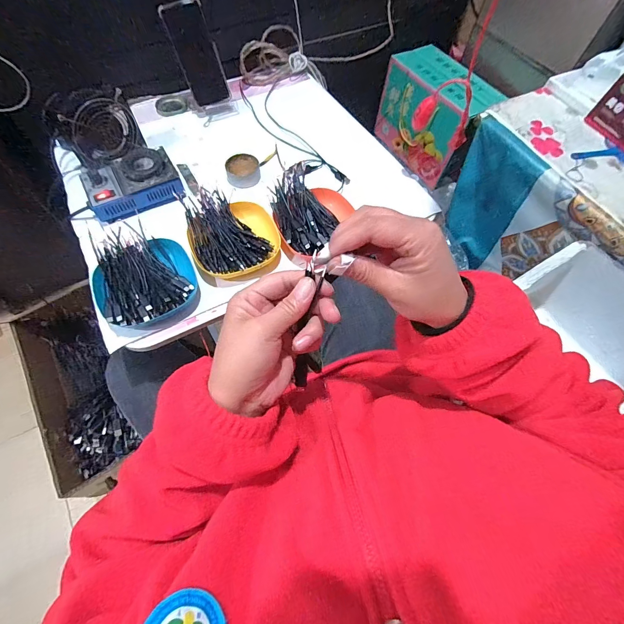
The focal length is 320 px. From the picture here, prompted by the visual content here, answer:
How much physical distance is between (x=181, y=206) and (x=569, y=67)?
902 millimetres

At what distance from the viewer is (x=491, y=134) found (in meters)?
0.680

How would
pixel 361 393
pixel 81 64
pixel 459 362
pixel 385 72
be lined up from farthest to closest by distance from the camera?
pixel 385 72 → pixel 81 64 → pixel 361 393 → pixel 459 362

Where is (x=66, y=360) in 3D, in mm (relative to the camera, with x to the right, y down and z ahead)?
(-653, 129, 845)

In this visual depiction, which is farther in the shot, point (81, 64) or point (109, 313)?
point (81, 64)

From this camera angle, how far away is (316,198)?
560 millimetres

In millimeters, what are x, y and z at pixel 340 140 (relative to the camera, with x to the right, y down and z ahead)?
(60, -356, 660)

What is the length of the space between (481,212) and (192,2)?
763 mm

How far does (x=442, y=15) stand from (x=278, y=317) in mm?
1104

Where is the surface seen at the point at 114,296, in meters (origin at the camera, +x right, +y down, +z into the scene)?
(-0.276, -0.022, 0.445)

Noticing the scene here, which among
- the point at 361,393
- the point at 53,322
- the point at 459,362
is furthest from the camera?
the point at 53,322

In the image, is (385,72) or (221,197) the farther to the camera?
(385,72)

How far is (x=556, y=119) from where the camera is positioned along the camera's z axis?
69.7 cm

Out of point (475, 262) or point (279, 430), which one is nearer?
point (279, 430)

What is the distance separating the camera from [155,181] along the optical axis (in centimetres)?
54.7

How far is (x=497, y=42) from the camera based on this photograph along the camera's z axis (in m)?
0.850

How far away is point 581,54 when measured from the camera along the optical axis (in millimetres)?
697

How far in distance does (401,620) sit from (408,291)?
197 millimetres

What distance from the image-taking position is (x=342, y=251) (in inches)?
9.39

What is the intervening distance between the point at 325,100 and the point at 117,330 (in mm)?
665

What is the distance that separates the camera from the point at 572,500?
195 mm

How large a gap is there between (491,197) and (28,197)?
1161 mm

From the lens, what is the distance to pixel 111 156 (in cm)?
58.4
